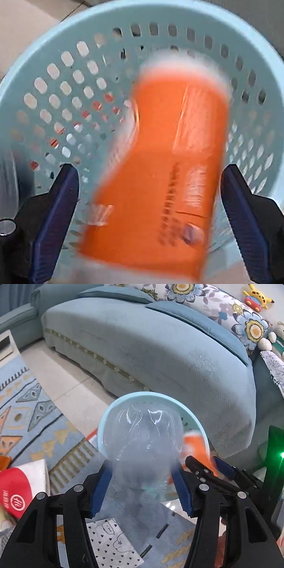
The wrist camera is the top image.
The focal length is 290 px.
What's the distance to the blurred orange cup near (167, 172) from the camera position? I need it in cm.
11.5

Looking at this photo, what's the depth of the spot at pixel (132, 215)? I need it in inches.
4.2

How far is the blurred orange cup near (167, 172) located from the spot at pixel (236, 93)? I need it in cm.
20.7

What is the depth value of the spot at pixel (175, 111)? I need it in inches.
5.1

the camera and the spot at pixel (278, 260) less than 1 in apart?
no

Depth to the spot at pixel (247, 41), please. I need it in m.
0.231

